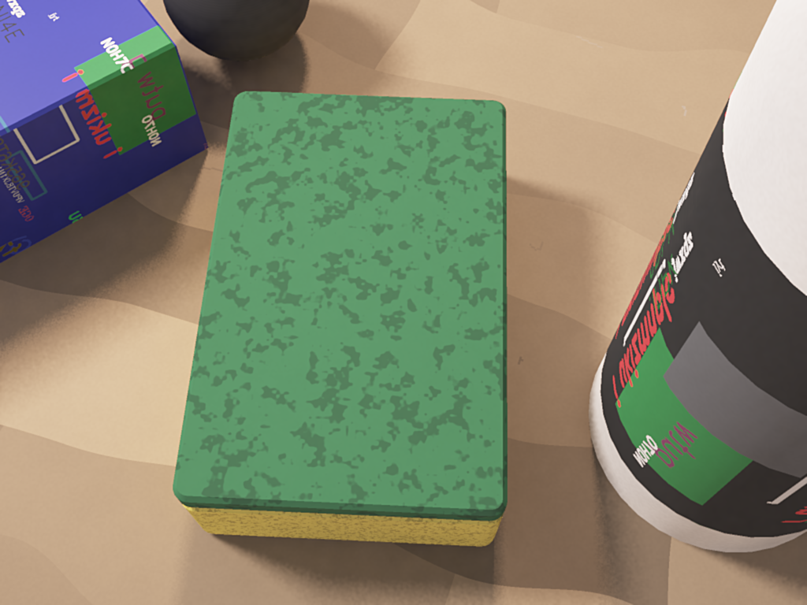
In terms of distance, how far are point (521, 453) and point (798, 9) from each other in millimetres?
126

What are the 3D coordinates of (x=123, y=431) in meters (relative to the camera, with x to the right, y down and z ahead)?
(-0.064, 0.030, 0.215)

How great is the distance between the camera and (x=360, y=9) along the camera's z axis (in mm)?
273

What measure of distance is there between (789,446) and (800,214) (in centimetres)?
5.0

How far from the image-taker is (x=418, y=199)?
0.208m

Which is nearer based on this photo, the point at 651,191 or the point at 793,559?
the point at 793,559

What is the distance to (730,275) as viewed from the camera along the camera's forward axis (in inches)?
5.04

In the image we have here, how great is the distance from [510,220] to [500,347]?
0.058 m

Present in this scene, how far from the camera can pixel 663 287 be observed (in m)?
0.153

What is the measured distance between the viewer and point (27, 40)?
214mm

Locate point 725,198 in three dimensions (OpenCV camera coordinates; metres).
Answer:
(0.043, -0.014, 0.124)

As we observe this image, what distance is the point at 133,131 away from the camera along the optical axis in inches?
8.94

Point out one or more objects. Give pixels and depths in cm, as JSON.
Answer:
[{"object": "sponge", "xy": [354, 324], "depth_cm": 19.4}]

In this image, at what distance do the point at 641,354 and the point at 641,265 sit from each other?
7.0 cm

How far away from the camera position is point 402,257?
20.1 cm

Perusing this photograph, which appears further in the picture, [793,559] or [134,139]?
[134,139]

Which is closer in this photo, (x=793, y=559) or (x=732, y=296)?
(x=732, y=296)

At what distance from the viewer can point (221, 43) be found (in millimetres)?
242
